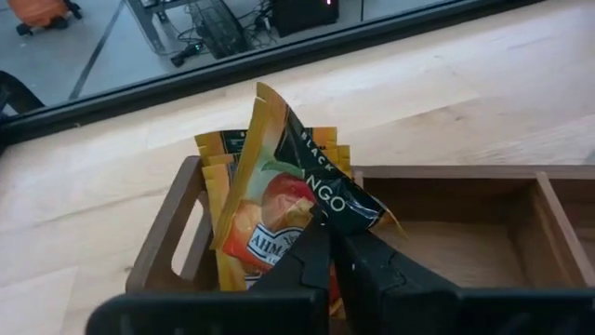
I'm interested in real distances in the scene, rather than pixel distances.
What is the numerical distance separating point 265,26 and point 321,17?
0.41 meters

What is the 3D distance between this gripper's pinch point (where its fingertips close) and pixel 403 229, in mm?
75

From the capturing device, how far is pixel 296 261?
0.228 feet

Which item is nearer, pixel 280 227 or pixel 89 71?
pixel 280 227

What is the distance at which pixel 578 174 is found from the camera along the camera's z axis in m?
0.13

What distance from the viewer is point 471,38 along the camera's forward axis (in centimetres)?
28.9

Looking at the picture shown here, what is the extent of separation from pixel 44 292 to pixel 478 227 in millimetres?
258

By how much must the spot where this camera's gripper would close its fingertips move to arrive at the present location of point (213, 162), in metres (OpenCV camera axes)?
(-0.050, -0.023, 0.028)

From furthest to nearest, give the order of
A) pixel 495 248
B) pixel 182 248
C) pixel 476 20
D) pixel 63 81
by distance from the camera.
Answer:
pixel 63 81 → pixel 476 20 → pixel 182 248 → pixel 495 248

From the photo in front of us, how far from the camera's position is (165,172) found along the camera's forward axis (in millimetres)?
236

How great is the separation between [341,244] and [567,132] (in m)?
0.20

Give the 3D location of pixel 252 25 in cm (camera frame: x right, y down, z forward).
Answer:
(-35.0, -106.2, 219.9)

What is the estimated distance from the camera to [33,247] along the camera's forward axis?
0.21 meters

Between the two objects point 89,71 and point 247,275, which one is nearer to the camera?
point 247,275

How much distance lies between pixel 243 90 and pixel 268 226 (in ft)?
0.71

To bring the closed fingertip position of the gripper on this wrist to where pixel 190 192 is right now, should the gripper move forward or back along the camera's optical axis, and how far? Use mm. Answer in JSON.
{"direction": "forward", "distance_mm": 26}

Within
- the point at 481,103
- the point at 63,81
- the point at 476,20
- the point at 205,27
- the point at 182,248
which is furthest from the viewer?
the point at 63,81

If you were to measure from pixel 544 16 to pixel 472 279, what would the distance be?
29.6 centimetres

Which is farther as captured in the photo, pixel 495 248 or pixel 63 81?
pixel 63 81

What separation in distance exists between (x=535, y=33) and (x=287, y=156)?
306 millimetres

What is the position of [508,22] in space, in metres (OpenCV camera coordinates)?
(0.207, -0.147, 0.296)

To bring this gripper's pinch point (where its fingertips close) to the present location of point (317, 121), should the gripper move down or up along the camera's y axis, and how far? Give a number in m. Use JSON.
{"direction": "up", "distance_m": 0.059}

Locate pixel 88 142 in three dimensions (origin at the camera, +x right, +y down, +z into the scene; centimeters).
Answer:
(-19.7, -2.6, 27.8)

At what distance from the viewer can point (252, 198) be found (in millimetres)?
110

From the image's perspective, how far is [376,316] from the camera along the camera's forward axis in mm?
61

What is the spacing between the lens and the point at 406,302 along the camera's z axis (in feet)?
0.15

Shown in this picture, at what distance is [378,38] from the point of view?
0.30m
